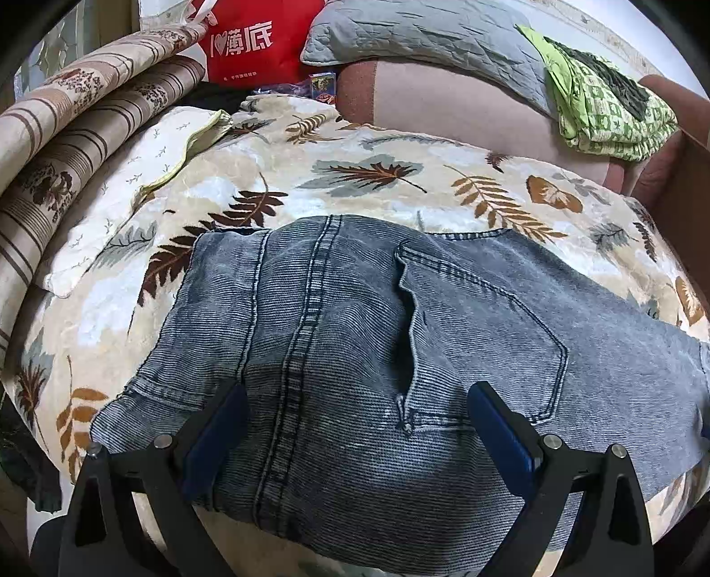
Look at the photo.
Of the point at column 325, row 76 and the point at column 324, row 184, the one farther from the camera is the point at column 325, row 76.
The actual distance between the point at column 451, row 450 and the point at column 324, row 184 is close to 287 mm.
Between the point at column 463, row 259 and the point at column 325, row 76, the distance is 579 mm.
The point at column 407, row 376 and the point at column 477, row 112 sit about 612 mm from each other.
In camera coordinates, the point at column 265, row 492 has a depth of 82 mm.
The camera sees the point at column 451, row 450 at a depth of 97 mm.
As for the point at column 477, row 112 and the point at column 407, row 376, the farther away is the point at column 477, row 112.
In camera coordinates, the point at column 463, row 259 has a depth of 191 mm.
